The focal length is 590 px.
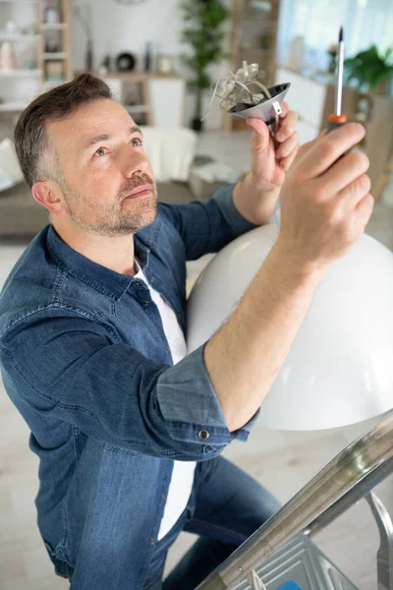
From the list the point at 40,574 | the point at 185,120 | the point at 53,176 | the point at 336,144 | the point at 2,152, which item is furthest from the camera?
the point at 185,120

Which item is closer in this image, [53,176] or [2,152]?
[53,176]

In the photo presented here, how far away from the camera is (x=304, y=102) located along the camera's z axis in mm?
6406

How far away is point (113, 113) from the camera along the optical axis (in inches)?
44.1

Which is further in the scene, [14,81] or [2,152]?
[14,81]

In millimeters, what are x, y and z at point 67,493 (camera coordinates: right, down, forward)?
(-255, 391, 1174)

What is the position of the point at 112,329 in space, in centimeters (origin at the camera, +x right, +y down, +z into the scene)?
(-14, 6, 101)

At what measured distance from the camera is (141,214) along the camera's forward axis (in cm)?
106

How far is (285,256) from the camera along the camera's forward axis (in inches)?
24.5

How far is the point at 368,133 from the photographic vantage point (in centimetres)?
522

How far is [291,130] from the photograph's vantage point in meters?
1.00

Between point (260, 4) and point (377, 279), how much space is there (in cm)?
735

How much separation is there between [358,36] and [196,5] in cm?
205

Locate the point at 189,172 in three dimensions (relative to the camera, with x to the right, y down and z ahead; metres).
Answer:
(-0.06, -0.99, 4.79)

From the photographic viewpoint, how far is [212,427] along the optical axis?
718 mm

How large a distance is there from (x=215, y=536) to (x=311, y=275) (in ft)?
3.51

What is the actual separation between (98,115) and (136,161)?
122 millimetres

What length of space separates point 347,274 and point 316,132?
5.63 m

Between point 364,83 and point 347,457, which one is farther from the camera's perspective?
point 364,83

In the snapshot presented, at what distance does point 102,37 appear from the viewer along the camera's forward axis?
704 centimetres

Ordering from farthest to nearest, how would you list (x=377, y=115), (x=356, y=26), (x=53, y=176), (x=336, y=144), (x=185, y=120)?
(x=185, y=120) > (x=356, y=26) > (x=377, y=115) > (x=53, y=176) > (x=336, y=144)

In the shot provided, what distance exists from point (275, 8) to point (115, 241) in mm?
7321

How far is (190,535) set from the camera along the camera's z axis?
224cm
